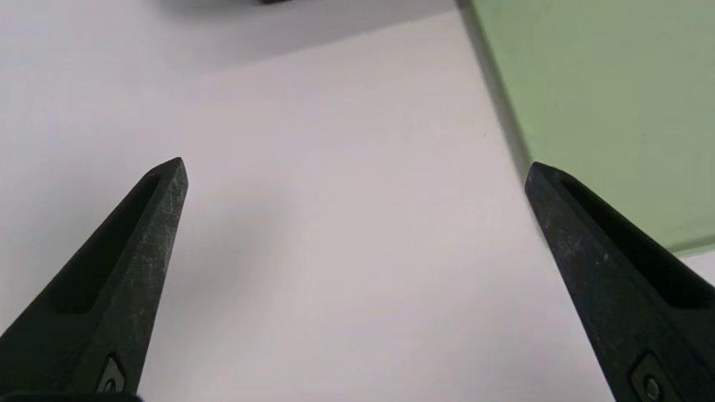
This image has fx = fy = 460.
- estimated 3D distance, the surface at (x=278, y=265) to the surface at (x=321, y=317): 5 centimetres
- range to the surface at (x=467, y=395): 30 centimetres
- the surface at (x=356, y=89) vs the surface at (x=641, y=317) farther: the surface at (x=356, y=89)
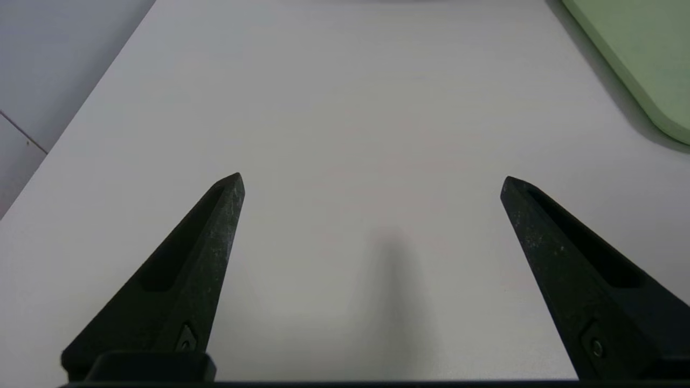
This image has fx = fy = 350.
- estimated 3D distance, the surface at (x=220, y=365) to the surface at (x=490, y=367): 12 centimetres
- range to the surface at (x=490, y=367): 15 centimetres
- the surface at (x=220, y=365) vs the surface at (x=539, y=177) farther: the surface at (x=539, y=177)
